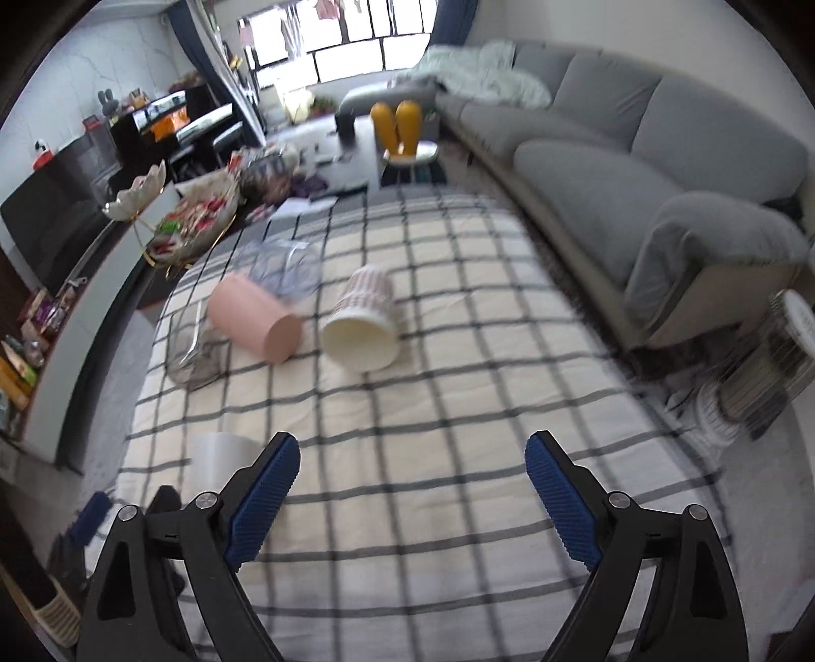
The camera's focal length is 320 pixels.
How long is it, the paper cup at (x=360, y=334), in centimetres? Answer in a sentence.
Lengthwise, the paper cup at (x=360, y=334) comes in at around 9.7 cm.

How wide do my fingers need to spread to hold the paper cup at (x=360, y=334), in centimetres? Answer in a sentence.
Side to side, the width of the paper cup at (x=360, y=334) is about 5.9 cm.

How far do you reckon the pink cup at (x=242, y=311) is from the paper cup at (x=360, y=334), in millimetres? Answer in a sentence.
Measured point to point, the pink cup at (x=242, y=311) and the paper cup at (x=360, y=334) are 136 mm apart.

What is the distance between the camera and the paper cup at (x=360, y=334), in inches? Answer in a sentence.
The estimated depth of the paper cup at (x=360, y=334) from the camera is 10.5 in.

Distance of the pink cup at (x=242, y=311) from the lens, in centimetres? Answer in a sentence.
The estimated depth of the pink cup at (x=242, y=311) from the camera is 29.0 cm.

